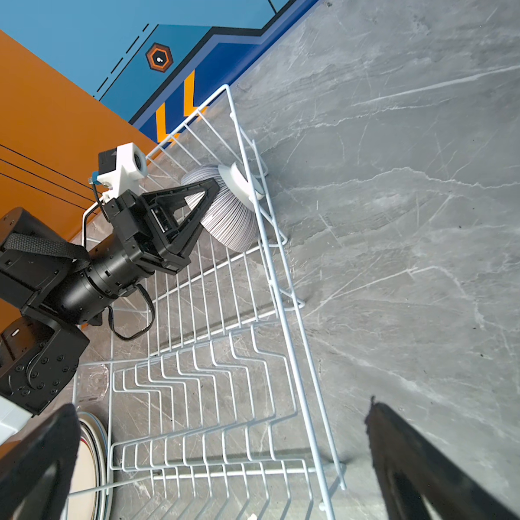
How far does the small white ribbed bowl near (232,220) sit from the gripper fingertips, in mm?
252 mm
